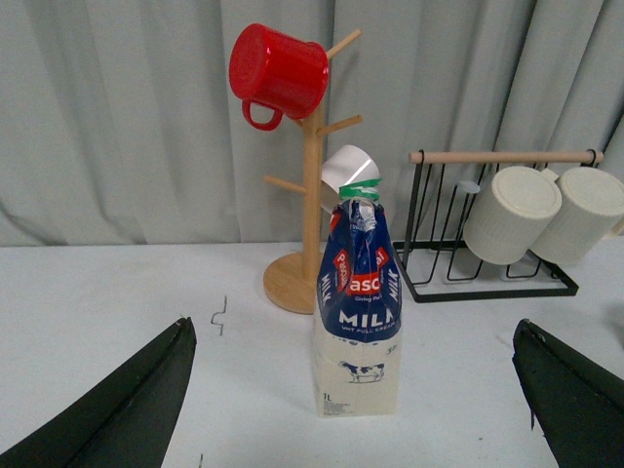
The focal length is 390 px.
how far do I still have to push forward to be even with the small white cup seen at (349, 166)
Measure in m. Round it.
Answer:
0.37 meters
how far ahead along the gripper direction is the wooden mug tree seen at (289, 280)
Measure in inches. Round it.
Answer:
14 inches
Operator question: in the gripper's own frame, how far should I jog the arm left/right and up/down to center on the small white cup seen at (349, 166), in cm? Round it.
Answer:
4 centimeters right, 9 centimeters down
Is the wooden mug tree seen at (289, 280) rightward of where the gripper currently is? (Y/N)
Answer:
N
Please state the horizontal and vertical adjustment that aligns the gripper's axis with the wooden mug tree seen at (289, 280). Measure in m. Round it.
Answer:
0.04 meters left, 0.24 meters down
